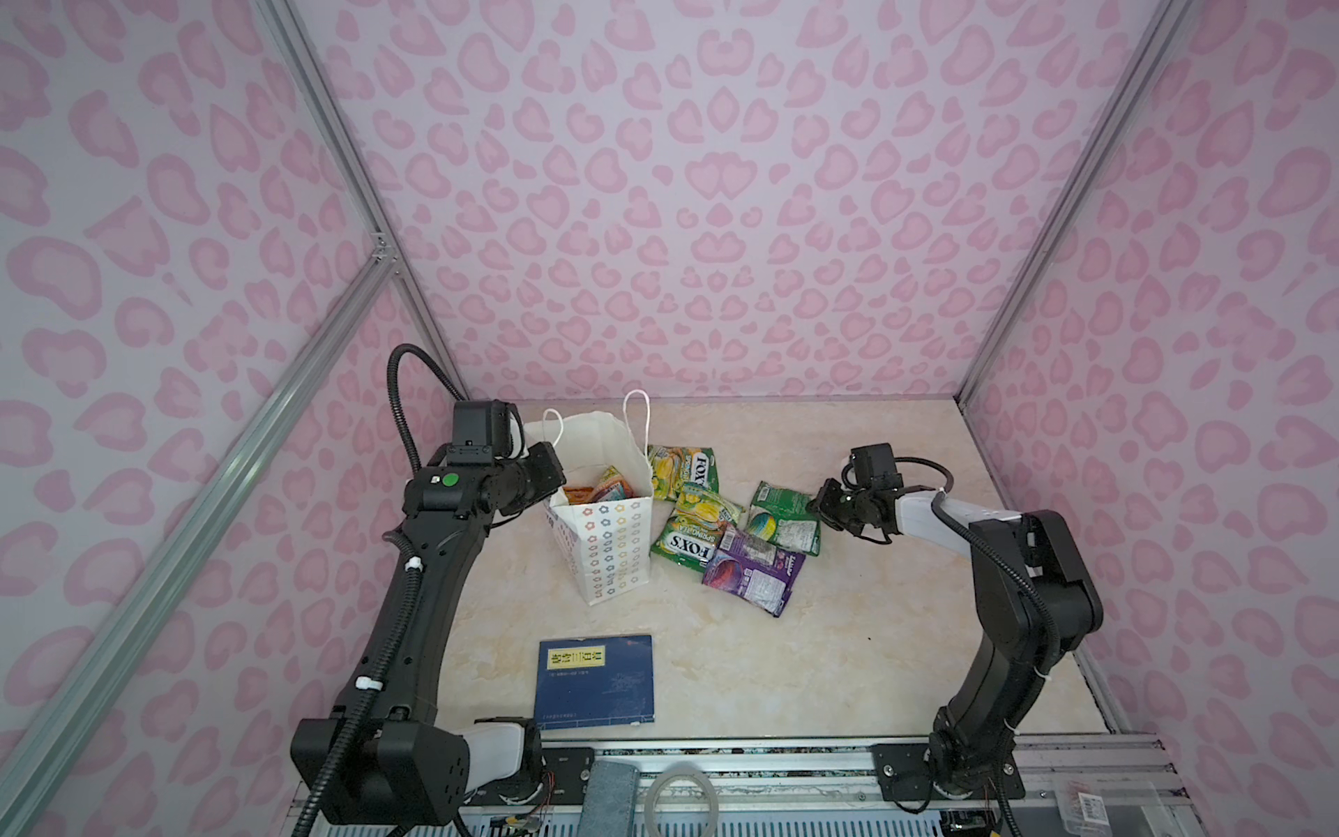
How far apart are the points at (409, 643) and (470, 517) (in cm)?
12.0
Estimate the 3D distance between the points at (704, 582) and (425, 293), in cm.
77.9
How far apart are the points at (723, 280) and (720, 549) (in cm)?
52.4
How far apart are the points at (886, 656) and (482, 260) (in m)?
1.008
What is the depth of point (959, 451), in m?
1.145
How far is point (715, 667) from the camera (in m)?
0.848
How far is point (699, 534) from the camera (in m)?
0.976
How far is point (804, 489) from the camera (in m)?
1.083
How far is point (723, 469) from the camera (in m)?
1.100
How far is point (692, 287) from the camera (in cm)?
104.4
